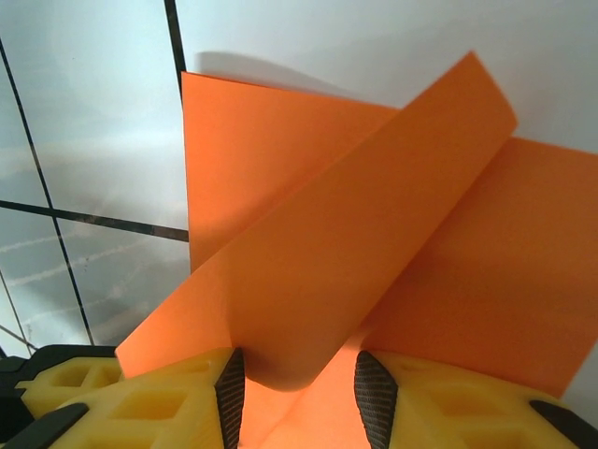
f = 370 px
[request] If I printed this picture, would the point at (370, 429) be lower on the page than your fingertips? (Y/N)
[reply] Y.
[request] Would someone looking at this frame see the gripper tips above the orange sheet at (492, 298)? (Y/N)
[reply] N.
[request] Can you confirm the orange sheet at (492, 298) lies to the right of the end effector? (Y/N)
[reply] Y.
